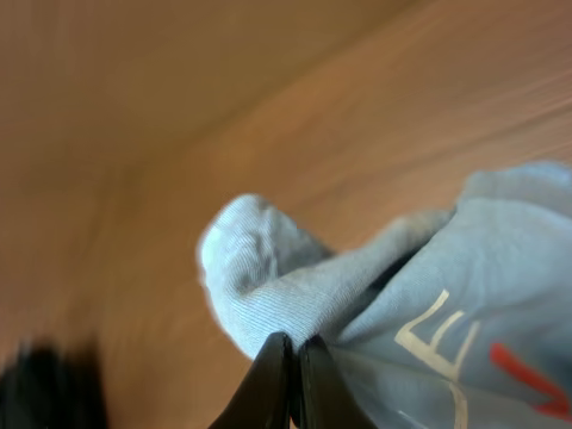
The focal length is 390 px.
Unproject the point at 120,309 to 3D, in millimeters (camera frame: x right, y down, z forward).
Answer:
(-251, 144, 591)

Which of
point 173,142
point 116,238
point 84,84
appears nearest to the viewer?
point 84,84

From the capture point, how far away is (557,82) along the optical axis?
12.59 inches

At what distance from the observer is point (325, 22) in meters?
0.412

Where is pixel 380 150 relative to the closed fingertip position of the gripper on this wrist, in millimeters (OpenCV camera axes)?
(97, -100, 303)

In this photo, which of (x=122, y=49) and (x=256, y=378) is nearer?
(x=256, y=378)

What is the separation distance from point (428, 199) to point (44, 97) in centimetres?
42.4

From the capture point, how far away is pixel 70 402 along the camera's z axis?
536mm

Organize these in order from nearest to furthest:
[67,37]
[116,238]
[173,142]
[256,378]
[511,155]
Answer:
[256,378] < [511,155] < [67,37] < [173,142] < [116,238]

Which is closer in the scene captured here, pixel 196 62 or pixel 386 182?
pixel 386 182

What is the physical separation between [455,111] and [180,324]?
0.419m

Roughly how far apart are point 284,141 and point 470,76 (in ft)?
0.691

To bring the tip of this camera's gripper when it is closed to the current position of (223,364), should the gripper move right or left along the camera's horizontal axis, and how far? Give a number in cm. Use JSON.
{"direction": "left", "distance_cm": 7.7}

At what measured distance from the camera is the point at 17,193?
0.637 meters

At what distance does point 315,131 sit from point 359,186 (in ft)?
0.290

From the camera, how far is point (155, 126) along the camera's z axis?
0.540 m

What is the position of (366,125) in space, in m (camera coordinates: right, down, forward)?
(0.086, -0.095, 0.411)

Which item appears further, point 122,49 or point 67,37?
point 122,49

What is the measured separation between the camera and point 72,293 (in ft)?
2.192

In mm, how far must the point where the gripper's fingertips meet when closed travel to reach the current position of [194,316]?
440

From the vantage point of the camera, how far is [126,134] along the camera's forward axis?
54.1cm

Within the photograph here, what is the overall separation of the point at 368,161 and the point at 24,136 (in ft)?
1.408

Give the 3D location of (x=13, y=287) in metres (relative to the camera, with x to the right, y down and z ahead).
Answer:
(-0.549, 0.148, 0.784)

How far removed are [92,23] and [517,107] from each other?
1.273 feet

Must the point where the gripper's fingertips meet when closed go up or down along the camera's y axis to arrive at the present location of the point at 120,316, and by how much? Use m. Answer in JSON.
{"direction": "down", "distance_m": 0.120}

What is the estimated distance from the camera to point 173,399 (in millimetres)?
507

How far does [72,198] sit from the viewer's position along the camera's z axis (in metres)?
0.703
